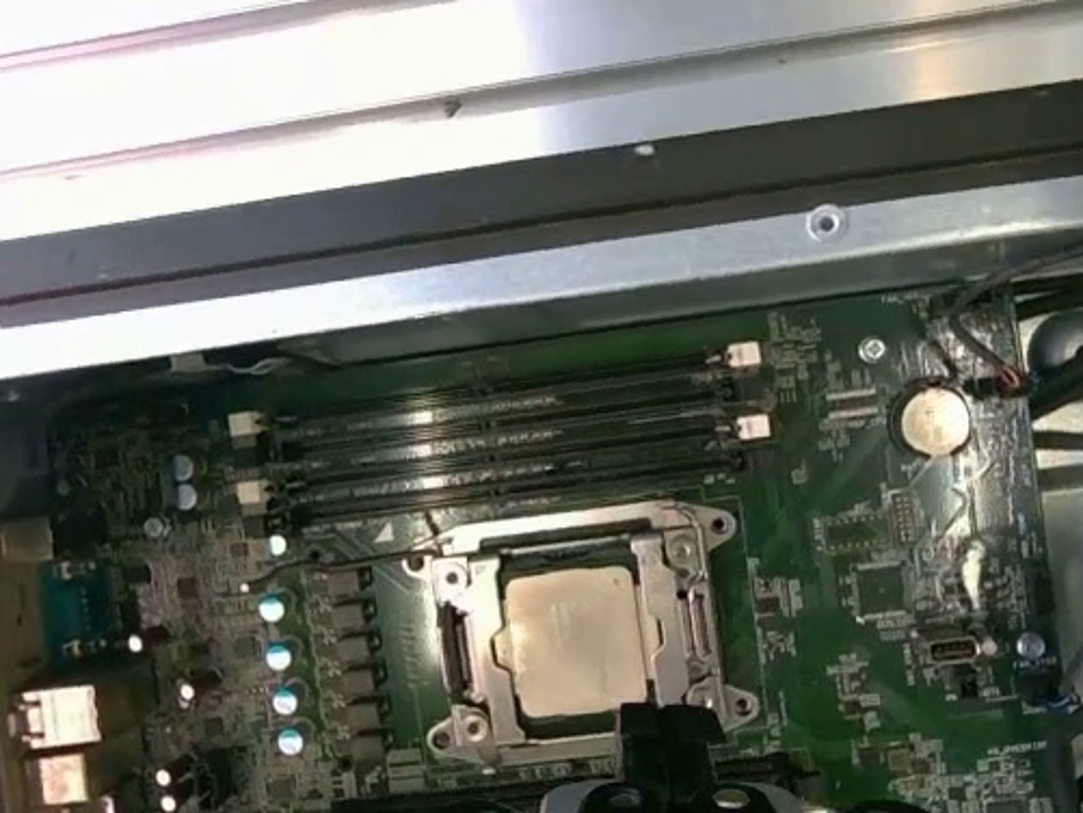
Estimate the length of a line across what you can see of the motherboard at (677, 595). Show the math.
Real size: about 30.8 cm
Endpoints: (48, 638), (1044, 571)
Apparent size = sqrt((1044 - 48)^2 + (638 - 571)^2) = 998 px
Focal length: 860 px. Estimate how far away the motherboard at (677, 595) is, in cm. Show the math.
Depth = focal length * real size / apparent size = 860 * 30.8 / 998 = 26.5 cm
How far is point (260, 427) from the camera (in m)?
0.256
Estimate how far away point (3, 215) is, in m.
0.297
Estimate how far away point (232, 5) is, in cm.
29.2
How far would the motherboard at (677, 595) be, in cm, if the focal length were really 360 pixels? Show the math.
Depth = focal length * real size / apparent size = 360 * 30.8 / 998 = 11.1 cm
